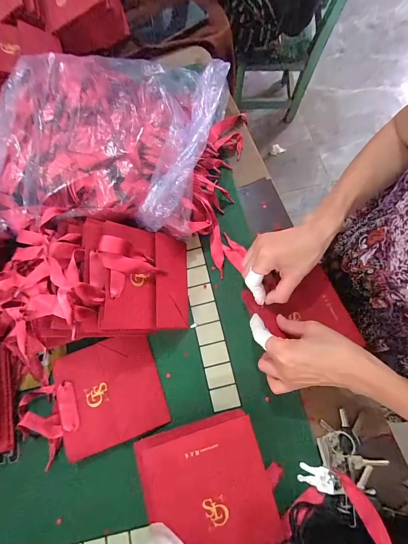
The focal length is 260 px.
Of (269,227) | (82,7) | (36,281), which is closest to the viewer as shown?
(36,281)

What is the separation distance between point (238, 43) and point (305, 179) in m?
0.49

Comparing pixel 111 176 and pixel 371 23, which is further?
pixel 371 23

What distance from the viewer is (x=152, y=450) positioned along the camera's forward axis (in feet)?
1.06

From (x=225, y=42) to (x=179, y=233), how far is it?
0.53 meters

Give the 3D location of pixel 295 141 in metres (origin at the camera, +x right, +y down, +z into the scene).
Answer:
(0.367, -0.528, 1.034)

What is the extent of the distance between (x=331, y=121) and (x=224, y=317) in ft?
3.44

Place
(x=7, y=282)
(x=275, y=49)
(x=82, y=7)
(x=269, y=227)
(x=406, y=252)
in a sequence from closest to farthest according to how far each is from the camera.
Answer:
(x=406, y=252), (x=7, y=282), (x=269, y=227), (x=82, y=7), (x=275, y=49)

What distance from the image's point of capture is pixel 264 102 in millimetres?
1030

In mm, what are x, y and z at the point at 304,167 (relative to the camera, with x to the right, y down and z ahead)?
(396, -415, 1013)

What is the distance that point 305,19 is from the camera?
0.98 m

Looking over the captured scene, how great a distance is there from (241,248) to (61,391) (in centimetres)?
33.8

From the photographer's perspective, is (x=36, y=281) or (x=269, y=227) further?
(x=269, y=227)

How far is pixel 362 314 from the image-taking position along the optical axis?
417mm

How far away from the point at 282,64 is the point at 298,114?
9.40 inches

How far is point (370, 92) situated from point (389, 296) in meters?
1.15

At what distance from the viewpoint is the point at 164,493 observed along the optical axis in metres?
0.32

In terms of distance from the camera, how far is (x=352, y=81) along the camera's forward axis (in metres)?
1.06

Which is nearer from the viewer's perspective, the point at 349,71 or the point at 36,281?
the point at 36,281

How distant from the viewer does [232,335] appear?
0.39 metres

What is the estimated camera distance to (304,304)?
0.40m

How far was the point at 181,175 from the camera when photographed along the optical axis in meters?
0.34

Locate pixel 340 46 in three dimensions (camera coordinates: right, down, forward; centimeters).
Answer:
(58.6, -96.8, 109.9)
